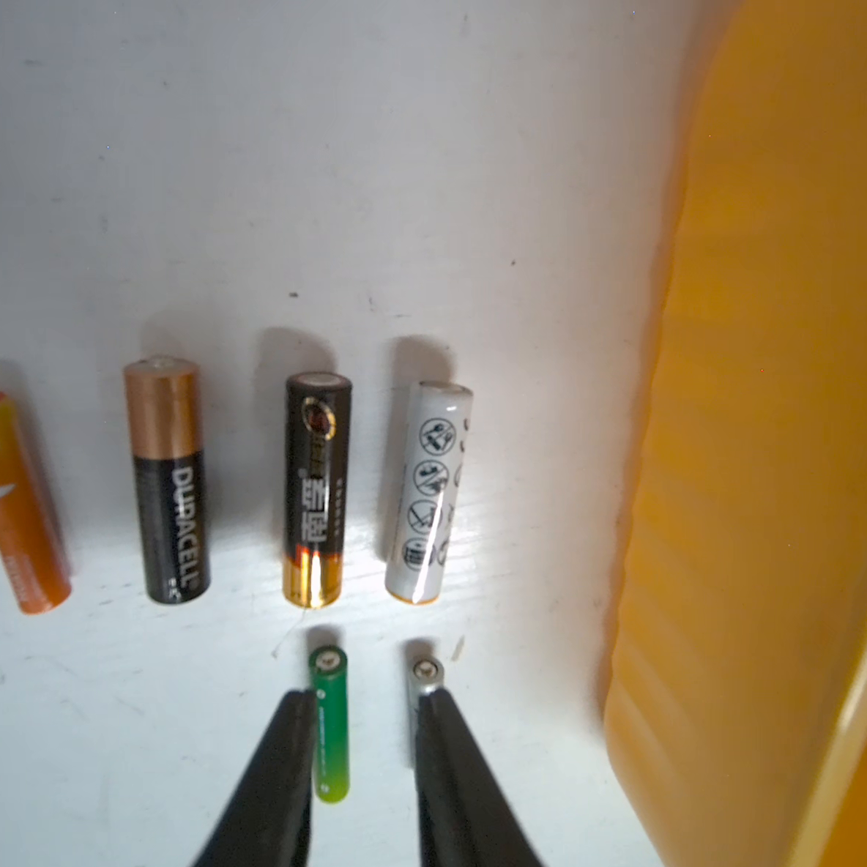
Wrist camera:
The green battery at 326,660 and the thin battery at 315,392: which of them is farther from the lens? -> The green battery
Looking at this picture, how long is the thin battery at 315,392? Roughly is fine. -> 5 centimeters
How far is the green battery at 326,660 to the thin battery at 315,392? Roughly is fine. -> 7 centimeters
